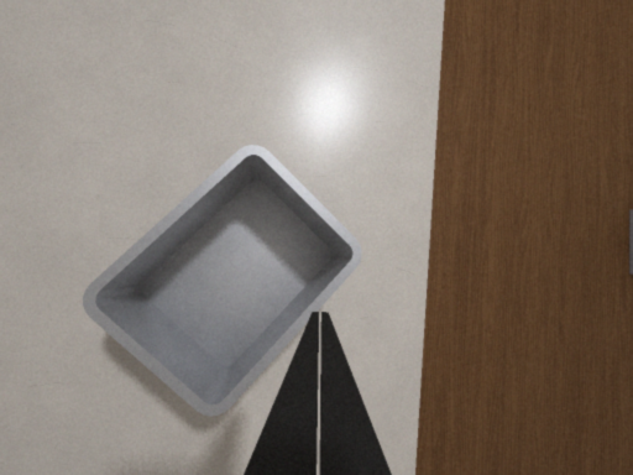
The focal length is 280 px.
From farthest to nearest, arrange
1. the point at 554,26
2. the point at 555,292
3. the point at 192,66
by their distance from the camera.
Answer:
the point at 554,26 > the point at 555,292 > the point at 192,66

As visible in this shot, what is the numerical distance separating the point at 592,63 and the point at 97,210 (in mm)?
1775

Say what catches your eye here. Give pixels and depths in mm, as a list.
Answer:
- bin (224, 280): 236 mm

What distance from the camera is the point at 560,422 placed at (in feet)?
3.391

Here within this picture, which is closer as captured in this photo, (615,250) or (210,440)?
(210,440)

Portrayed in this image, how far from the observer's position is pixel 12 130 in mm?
218

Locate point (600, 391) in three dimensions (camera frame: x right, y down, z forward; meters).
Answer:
(1.079, 0.585, 1.073)

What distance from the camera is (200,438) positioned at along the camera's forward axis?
0.227 metres

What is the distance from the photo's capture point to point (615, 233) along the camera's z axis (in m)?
1.137

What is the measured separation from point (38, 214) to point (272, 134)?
193 mm

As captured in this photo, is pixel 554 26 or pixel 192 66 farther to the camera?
pixel 554 26

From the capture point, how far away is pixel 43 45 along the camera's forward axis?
8.89 inches

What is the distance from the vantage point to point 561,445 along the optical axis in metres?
1.028

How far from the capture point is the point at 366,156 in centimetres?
26.9

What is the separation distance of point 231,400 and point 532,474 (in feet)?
4.513

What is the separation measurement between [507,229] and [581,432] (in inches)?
31.52

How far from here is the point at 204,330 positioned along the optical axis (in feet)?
0.755

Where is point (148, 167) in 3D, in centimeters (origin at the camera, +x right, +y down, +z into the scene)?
(-13.9, -5.8, 23.4)
